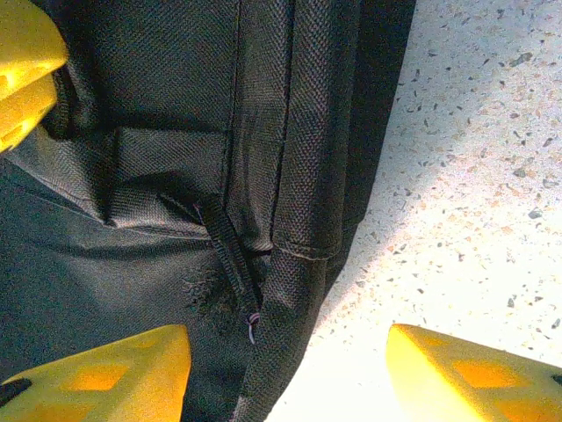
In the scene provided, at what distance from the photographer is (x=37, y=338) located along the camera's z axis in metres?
0.217

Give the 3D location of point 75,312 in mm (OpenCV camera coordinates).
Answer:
(-121, 57, 199)

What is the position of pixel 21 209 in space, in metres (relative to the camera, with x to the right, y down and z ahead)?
(-0.163, -0.003, 0.212)

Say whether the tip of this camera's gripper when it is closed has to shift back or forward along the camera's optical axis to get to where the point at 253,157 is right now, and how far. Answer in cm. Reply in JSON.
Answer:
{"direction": "forward", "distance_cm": 2.6}

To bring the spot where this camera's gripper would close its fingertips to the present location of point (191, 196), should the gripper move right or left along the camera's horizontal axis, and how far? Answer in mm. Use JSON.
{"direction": "left", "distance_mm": 39}

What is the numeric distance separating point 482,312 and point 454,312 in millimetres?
11

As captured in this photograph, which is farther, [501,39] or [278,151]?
[501,39]

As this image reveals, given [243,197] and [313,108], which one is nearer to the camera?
[313,108]

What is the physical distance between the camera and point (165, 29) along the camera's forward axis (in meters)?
0.132

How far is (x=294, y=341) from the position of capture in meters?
0.110

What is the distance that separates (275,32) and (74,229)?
159 mm

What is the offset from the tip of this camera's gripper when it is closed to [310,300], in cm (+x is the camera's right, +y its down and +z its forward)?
(0.7, -0.8, 1.5)

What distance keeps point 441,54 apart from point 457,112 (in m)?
0.027

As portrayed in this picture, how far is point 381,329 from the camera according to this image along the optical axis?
0.541ft

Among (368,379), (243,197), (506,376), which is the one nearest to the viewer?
(506,376)

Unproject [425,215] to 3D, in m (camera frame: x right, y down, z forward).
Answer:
(0.064, 0.001, 0.153)

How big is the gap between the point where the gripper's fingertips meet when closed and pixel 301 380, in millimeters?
109

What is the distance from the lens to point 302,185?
101 mm

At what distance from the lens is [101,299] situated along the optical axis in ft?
0.612

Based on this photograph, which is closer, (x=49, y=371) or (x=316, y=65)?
(x=49, y=371)

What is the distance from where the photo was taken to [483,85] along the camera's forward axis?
140 millimetres

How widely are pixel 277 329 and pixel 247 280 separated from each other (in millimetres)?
24

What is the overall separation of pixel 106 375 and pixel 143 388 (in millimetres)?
12

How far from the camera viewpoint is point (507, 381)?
0.215ft

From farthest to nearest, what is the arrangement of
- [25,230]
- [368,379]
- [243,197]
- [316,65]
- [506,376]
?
[25,230]
[368,379]
[243,197]
[316,65]
[506,376]

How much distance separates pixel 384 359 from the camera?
16.5 centimetres

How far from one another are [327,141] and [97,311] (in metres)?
0.166
